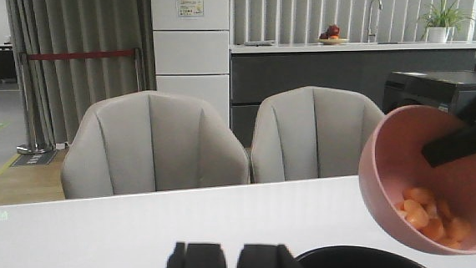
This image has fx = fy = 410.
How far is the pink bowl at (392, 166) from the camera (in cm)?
37.1
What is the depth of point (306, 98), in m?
1.21
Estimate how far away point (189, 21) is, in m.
2.60
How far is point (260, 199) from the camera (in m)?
0.84
